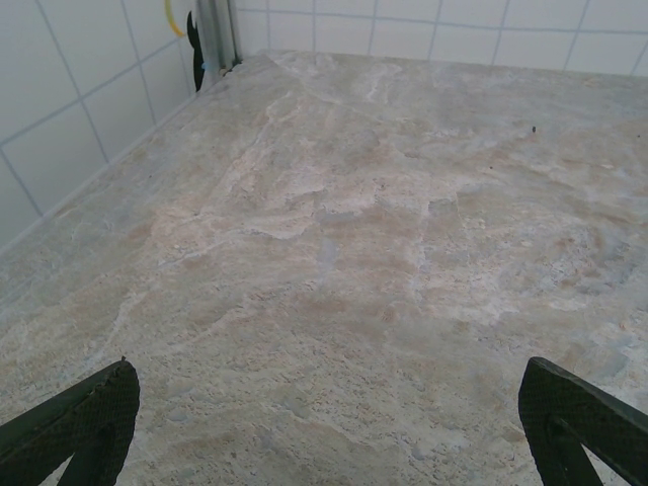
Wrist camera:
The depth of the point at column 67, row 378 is seven inches.
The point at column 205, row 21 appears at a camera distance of nineteen inches.
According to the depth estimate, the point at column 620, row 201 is ten inches from the camera.
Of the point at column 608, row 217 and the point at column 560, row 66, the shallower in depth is the point at column 608, row 217.
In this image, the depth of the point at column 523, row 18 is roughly seventeen inches.
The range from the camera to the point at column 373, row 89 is sixteen inches.
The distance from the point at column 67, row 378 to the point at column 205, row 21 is eighteen inches.
